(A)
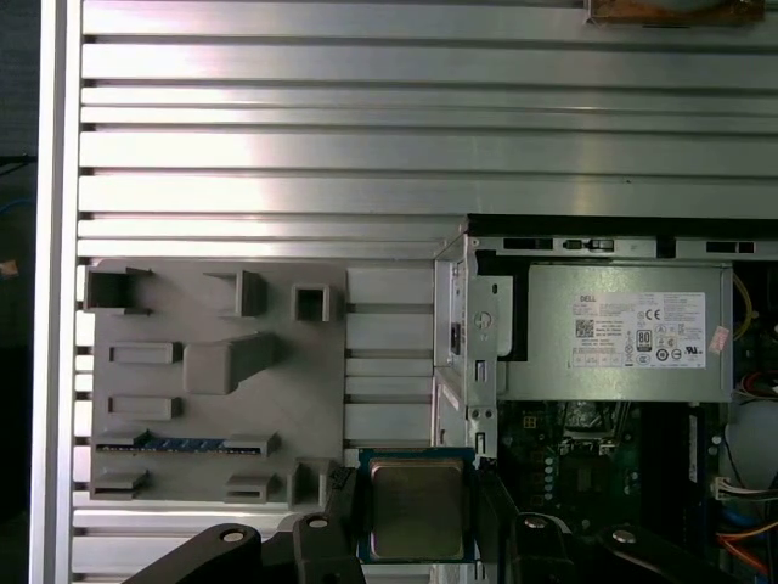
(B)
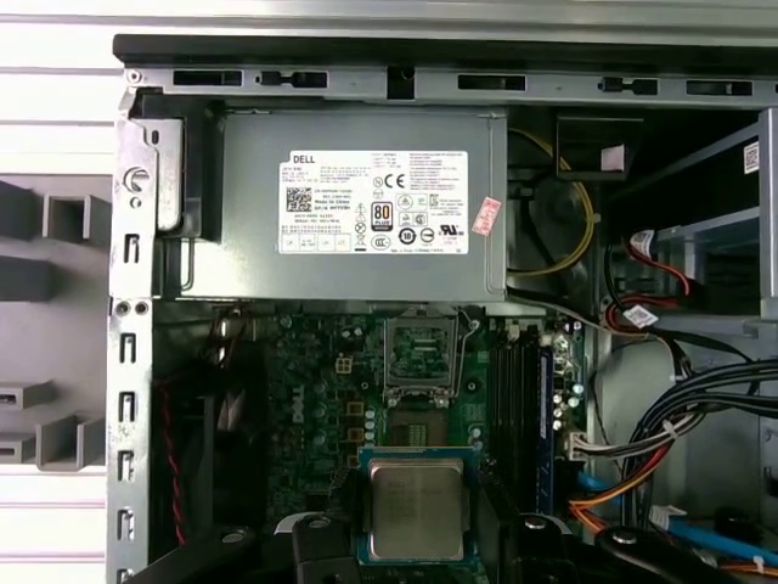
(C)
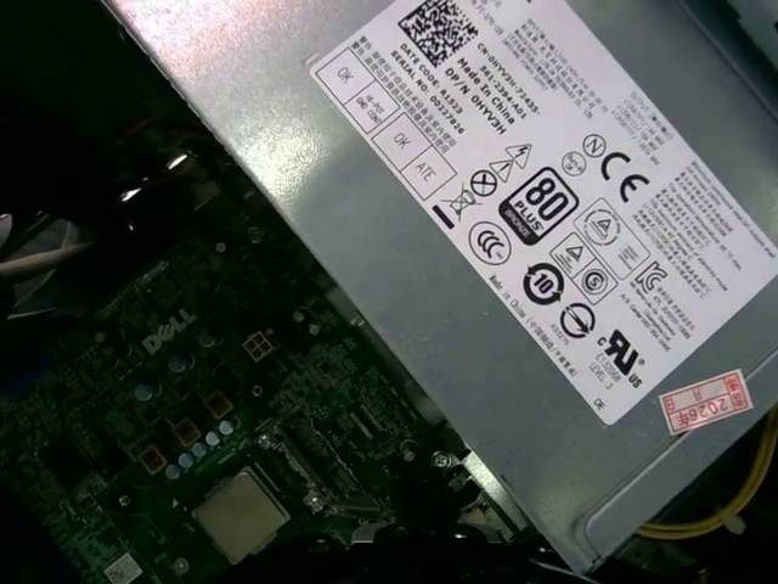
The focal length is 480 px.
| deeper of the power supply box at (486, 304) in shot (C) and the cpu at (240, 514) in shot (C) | the cpu |
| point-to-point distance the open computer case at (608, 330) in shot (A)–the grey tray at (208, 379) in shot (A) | 9.1in |
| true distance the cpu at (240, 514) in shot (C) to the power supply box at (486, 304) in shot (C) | 7.0in |
